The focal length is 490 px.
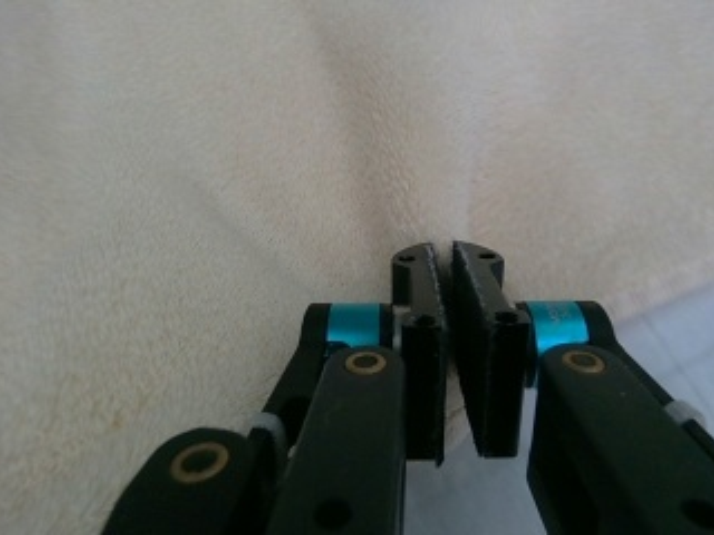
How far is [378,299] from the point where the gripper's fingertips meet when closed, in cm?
2.7

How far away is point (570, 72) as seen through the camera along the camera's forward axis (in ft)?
0.550

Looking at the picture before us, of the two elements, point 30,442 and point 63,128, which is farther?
point 63,128

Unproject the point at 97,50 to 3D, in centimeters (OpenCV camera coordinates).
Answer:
(-9.8, -8.2, 18.9)

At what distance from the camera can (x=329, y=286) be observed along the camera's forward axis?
0.457 feet

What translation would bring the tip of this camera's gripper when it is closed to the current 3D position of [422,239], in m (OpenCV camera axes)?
(0.002, -0.015, 0.029)

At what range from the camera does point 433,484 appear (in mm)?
96

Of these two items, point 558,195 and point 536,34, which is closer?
point 558,195

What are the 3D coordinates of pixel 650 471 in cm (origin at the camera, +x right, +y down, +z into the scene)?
(3.2, 2.2, 5.1)

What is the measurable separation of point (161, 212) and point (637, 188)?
0.497 feet

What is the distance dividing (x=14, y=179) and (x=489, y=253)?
16.2 centimetres

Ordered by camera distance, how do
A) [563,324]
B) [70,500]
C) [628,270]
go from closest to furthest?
[563,324]
[70,500]
[628,270]

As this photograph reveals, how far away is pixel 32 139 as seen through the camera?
0.178 meters

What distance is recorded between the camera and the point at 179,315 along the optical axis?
0.132 metres

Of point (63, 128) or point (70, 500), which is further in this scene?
point (63, 128)

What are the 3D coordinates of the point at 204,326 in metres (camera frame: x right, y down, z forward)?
(-0.039, 0.015, 0.129)

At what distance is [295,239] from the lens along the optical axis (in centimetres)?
15.2

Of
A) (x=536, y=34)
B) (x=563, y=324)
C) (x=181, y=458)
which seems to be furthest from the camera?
(x=536, y=34)

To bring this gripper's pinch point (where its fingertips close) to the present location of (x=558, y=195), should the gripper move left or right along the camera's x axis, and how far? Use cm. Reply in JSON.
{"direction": "right", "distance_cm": 4.7}

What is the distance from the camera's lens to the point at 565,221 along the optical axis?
144 mm

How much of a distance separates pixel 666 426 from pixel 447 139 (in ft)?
0.401

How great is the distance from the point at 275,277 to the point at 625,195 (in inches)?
4.39

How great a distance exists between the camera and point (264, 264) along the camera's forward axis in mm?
143

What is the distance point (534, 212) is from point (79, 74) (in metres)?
0.171

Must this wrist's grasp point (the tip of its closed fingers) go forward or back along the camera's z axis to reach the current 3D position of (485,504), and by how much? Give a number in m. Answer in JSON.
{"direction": "back", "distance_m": 0.018}

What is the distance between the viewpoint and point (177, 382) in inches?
4.82
